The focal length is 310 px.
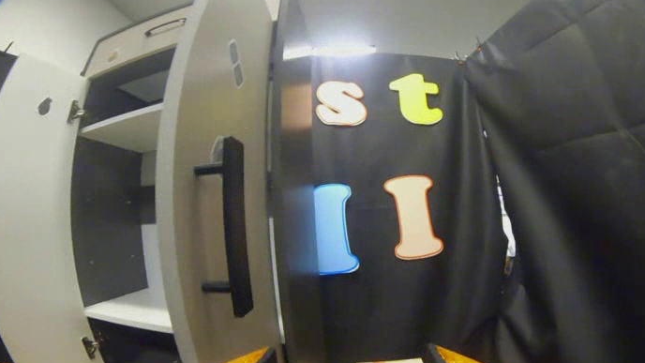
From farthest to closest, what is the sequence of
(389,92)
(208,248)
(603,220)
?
(389,92), (603,220), (208,248)

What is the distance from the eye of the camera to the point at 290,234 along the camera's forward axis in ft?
1.405

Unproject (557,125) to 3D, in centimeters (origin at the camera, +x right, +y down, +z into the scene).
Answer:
(60.4, -20.0, 59.7)

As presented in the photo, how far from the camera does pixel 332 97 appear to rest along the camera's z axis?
997 millimetres

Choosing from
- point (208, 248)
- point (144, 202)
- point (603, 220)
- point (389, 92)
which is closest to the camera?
point (208, 248)

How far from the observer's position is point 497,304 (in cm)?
79.7

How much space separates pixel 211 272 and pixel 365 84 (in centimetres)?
99.7

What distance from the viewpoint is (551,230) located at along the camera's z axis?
2.080 feet

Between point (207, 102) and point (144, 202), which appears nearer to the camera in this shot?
point (207, 102)

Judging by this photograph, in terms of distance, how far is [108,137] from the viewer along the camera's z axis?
558 millimetres

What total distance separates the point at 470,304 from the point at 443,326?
0.123 metres

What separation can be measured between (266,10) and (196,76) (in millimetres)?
307

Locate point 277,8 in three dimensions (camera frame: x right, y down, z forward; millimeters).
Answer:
(-90, -367, 464)

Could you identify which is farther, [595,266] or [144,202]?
[144,202]

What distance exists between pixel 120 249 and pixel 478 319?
3.625ft

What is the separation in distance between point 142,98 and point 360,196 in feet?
2.410

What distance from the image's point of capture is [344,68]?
1.068 metres

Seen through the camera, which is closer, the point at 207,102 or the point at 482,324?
the point at 207,102

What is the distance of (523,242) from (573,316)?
0.324 meters

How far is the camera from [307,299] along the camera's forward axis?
50.4 cm

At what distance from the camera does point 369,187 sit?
92.1 centimetres

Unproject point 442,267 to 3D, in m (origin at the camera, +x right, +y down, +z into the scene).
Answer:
(0.383, 0.307, 0.861)

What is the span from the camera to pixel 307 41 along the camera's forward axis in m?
0.696
